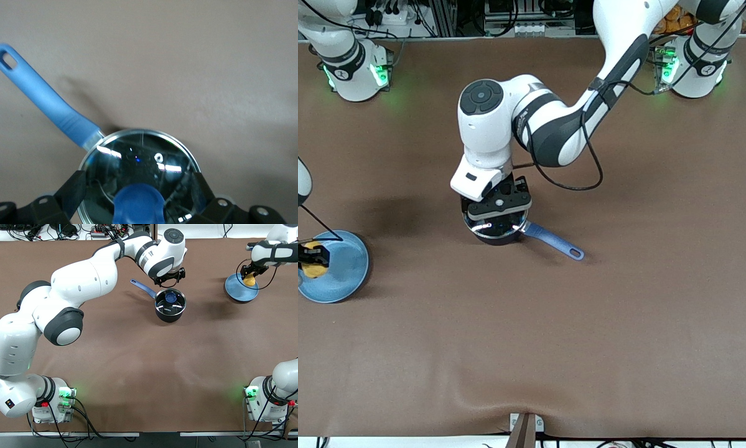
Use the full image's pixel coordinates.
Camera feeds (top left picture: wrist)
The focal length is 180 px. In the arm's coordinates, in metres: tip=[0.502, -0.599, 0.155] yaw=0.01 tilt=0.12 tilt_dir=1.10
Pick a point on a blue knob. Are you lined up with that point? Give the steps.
Blue knob: at (138, 205)
Spot straight below the gripper: (139, 162)
Offset right in the image ≈ -0.001 m
Offset up in the image ≈ -0.034 m
Image right, in the arm's axes = (cos(yaw), sin(yaw)) = (cos(0.01), sin(0.01)) = (1.000, 0.010)
Image up, in the arm's axes = (-sin(yaw), cos(yaw)) = (-0.010, 1.000)
Move = offset right · image right + offset up · image up = -0.001 · (1.000, 0.010) + (-0.034) · (-0.010, 1.000) = (-0.001, -0.034) m
Target = tip + move = (0.502, -0.599) + (-0.001, -0.034) = (0.501, -0.633) m
Length of the move = √((-0.001)² + (-0.034)²) = 0.034 m
Lined up (within 0.02 m)? 0.034 ≥ 0.02, so no
